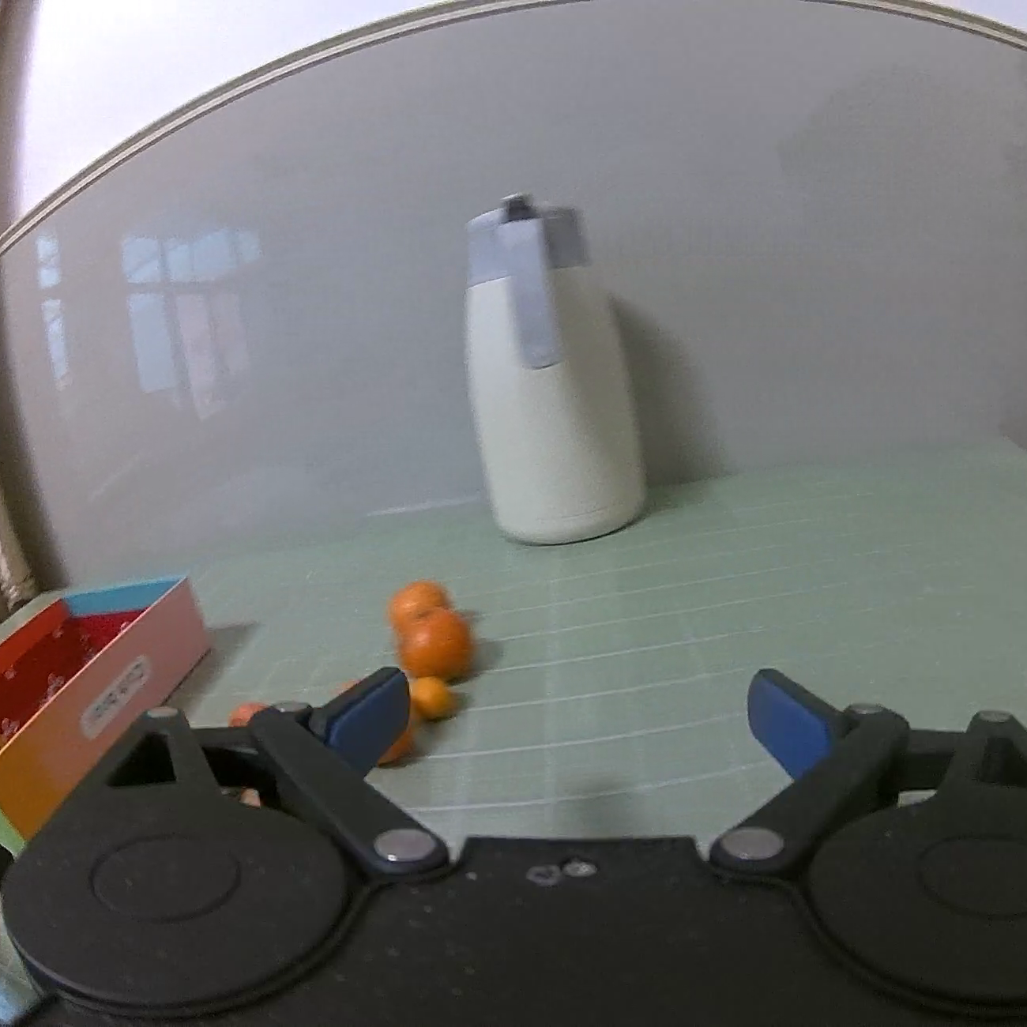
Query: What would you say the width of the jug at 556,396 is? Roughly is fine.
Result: Around 123mm, I'd say.
